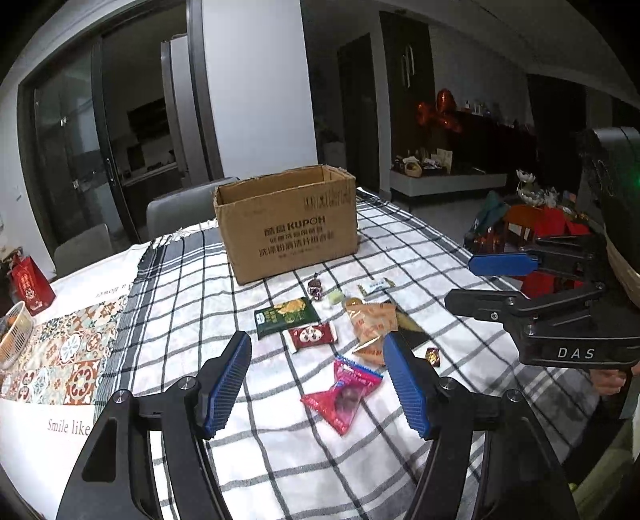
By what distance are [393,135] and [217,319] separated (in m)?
2.615

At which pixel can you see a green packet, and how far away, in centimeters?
(286, 316), 33.7 centimeters

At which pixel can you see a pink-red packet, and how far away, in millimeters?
(344, 396), 222 millimeters

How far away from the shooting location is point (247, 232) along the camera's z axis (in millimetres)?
370

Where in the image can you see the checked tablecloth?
(208, 288)

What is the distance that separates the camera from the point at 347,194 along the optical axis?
0.393 m

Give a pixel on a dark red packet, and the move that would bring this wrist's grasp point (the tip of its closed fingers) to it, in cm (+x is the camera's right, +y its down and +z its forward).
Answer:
[314, 336], offset (-0.3, 4.5, 16.5)

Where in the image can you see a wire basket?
[14,336]

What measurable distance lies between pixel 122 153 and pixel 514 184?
5948 millimetres

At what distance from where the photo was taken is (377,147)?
2603mm

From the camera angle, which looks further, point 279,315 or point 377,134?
point 377,134

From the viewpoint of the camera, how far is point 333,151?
10.968 ft

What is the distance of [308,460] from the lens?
18.4 centimetres

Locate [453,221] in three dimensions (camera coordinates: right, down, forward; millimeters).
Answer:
(1359, -509, 2152)

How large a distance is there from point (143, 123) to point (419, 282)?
390.5 centimetres

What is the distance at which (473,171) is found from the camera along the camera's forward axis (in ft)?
7.939

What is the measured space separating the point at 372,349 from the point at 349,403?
67 millimetres

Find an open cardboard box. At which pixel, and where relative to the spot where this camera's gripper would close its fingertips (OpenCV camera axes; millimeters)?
(288,228), offset (-46, -105, 261)

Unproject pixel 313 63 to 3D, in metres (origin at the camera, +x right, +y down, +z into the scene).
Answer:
(-0.051, -3.135, 2.701)

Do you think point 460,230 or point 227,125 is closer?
point 227,125

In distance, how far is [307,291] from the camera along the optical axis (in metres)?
0.394

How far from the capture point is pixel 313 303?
1.211ft

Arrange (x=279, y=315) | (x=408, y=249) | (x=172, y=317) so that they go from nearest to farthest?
(x=279, y=315) < (x=172, y=317) < (x=408, y=249)
